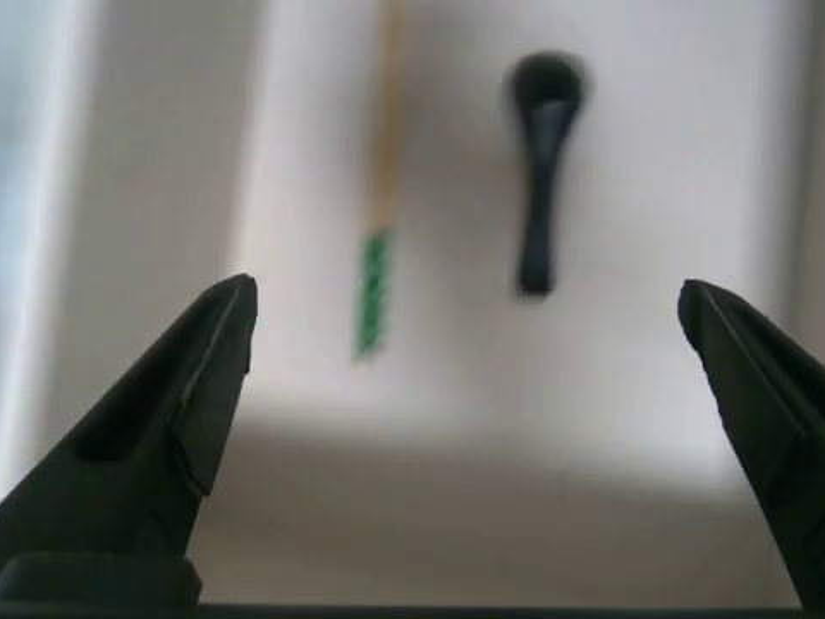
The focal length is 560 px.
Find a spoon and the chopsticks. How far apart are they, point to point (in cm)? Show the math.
Spoon: at (542, 172), depth: about 31.9 cm
Chopsticks: at (380, 172), depth: about 33.8 cm
Offset in the image plane: about 9.3 cm
Depth offset = 33.8 - 31.9 = 1.9 cm
Straight-line distance = sqrt(offset in the image plane^2 + depth offset^2) = sqrt(9.3^2 + 1.9^2) = 9.5 cm
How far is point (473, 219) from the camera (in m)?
0.333
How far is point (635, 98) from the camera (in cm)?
29.9
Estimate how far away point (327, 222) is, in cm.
33.8
